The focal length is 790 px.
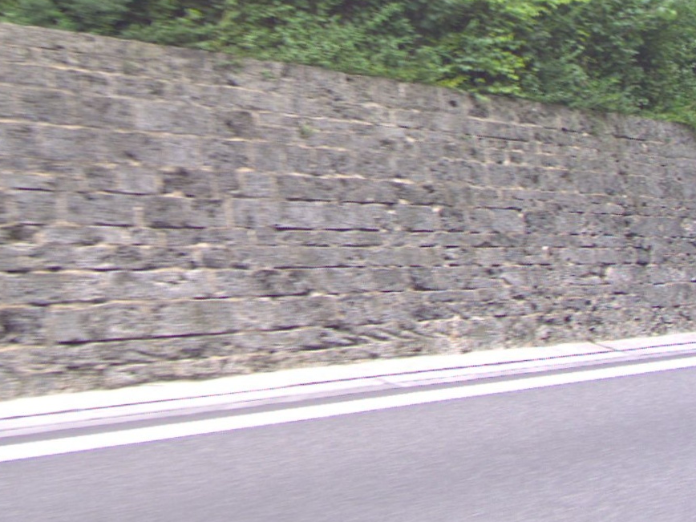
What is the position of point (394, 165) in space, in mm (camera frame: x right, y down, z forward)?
(492, -1038, 9104)

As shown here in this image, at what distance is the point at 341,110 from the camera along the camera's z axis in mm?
8799

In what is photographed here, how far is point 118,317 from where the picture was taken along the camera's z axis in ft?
21.7

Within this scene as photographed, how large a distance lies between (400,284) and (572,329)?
284 centimetres

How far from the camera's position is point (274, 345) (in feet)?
24.9

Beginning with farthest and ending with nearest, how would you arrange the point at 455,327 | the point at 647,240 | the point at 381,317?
the point at 647,240 > the point at 455,327 > the point at 381,317

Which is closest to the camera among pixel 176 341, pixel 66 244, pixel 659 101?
pixel 66 244

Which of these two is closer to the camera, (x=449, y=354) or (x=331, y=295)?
(x=331, y=295)

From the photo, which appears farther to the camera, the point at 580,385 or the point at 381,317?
the point at 381,317

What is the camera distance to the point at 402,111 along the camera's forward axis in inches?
370

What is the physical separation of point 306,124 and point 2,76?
10.7ft

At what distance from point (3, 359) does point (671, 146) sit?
10.8 metres

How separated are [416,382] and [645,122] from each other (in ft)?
23.2

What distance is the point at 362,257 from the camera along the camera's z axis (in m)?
8.56

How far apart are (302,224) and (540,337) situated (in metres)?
3.64

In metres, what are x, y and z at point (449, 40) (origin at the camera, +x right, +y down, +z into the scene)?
(1.26, -2.70, 10.35)

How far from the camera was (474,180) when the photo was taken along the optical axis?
393 inches

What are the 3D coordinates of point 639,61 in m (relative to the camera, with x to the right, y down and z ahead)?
(4.52, -3.05, 13.44)

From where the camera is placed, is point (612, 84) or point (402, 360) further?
point (612, 84)

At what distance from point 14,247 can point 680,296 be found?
9.56m

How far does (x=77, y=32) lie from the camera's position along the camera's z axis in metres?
6.83

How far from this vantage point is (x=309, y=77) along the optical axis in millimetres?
8580

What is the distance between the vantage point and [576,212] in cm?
1116
